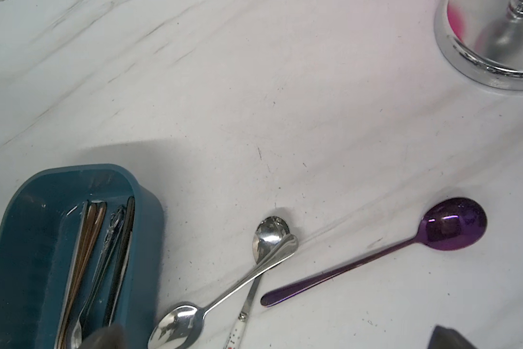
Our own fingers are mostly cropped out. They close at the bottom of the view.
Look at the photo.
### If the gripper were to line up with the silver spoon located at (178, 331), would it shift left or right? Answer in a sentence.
With the gripper as reference, the silver spoon located at (178, 331) sits to the left.

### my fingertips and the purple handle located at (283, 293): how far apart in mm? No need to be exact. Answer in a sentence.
Distance from the claw tips to the purple handle located at (283, 293) is estimated at 218 millimeters.

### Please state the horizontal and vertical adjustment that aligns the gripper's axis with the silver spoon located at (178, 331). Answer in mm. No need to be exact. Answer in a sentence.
Aligning the claw with the silver spoon located at (178, 331) in the gripper's frame takes 91 millimeters to the left and 176 millimeters down.

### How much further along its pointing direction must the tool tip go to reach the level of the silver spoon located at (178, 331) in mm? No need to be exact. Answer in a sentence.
The along-axis distance from the fingertips to the silver spoon located at (178, 331) works out to 138 millimeters.

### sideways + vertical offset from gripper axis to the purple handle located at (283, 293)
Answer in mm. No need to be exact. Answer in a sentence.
The sideways and vertical offset from the gripper's axis to the purple handle located at (283, 293) is 6 millimeters to the right and 150 millimeters down.

